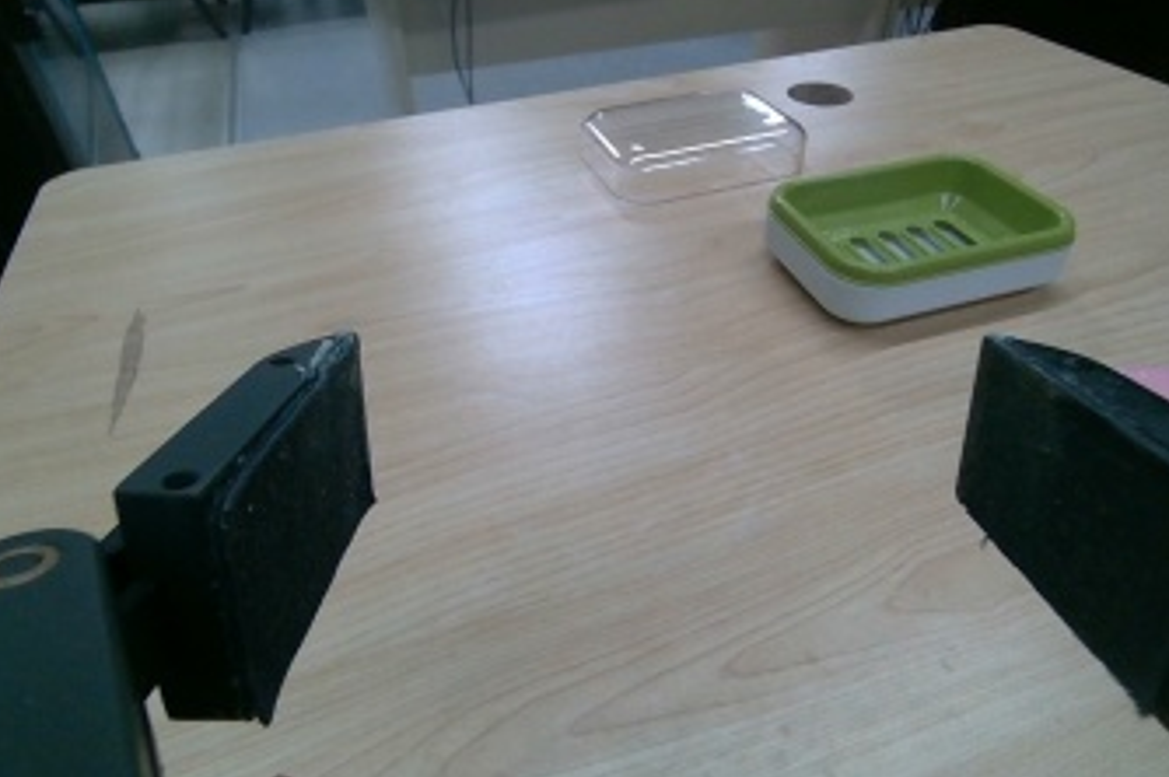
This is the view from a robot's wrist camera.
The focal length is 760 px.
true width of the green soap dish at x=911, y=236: 13.7 cm
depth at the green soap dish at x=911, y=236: 39.8 cm
